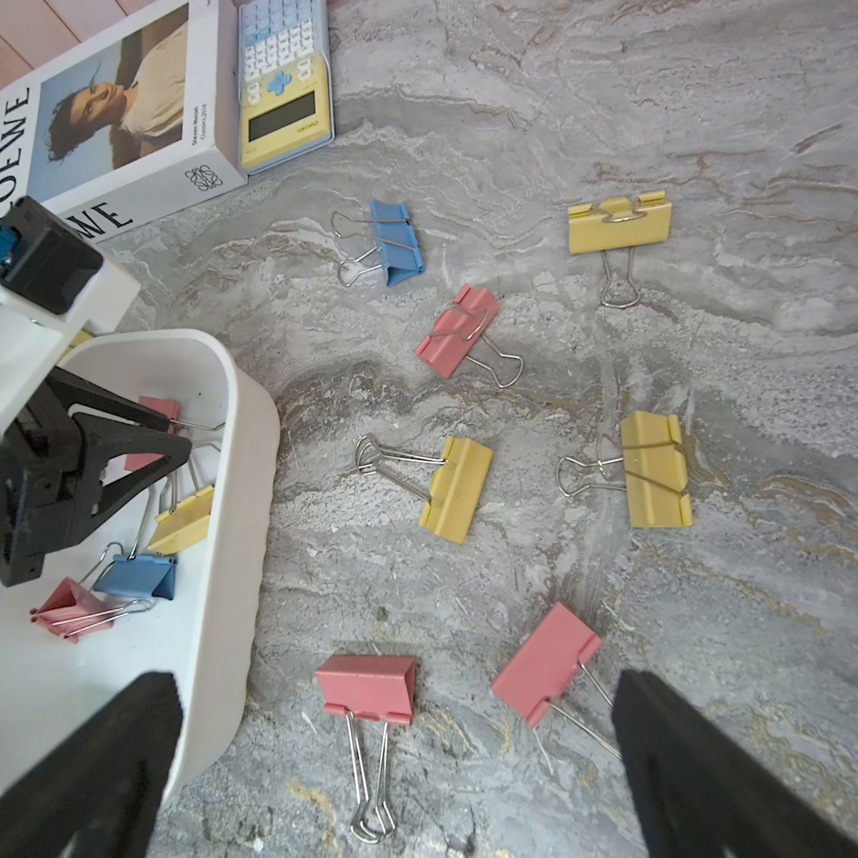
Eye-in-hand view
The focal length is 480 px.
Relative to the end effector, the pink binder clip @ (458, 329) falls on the right.
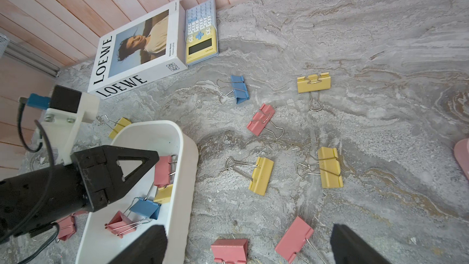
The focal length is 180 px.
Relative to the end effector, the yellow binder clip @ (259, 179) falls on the right.
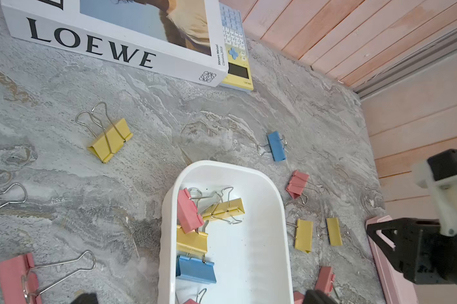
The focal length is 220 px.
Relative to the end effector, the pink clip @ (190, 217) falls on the left.
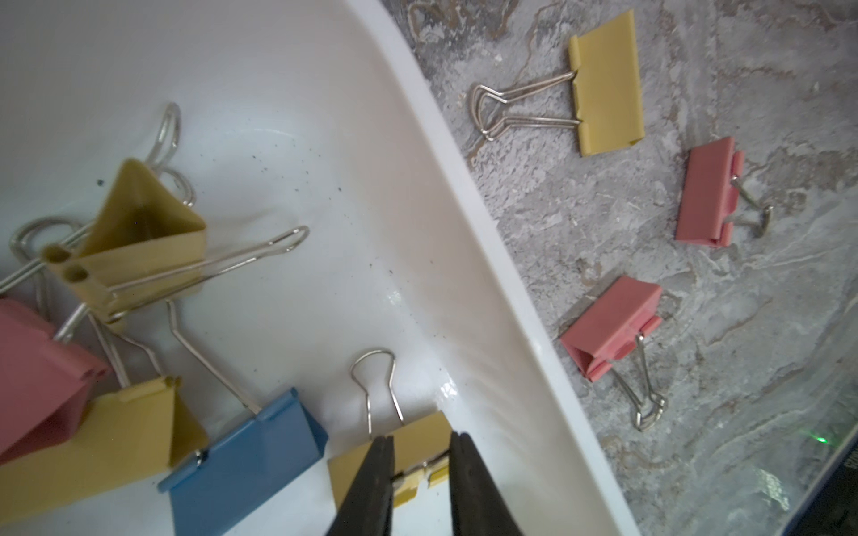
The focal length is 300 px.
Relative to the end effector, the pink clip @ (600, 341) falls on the right.
